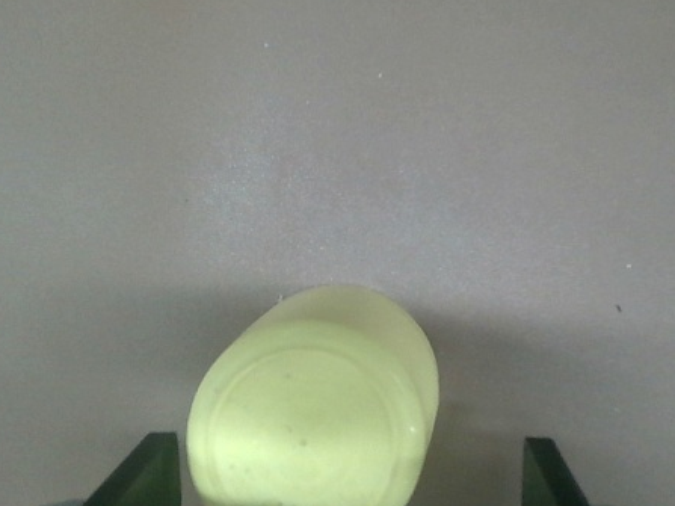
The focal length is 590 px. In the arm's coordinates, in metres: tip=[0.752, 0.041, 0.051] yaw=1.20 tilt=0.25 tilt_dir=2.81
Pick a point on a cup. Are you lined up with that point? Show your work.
Cup: pixel (314, 428)
Going straight down, the gripper lands at: (356, 452)
Error right in the picture ≈ -0.006 m
Error up in the picture ≈ 0.013 m
Picture right, in the arm's axes = (cos(yaw), sin(yaw)) = (cos(1.20), sin(1.20)) = (0.362, 0.932)
Picture up, in the arm's axes = (-sin(yaw), cos(yaw)) = (-0.932, 0.362)
Move = error right · picture right + error up · picture up = -0.006 · (0.362, 0.932) + 0.013 · (-0.932, 0.362) = (-0.014, -0.001) m
Target = tip + move = (0.752, 0.041) + (-0.014, -0.001) = (0.738, 0.040) m
Length of the move = √((-0.014)² + (-0.001)²) = 0.014 m
Lined up (within 0.02 m)? 0.014 < 0.02, so yes
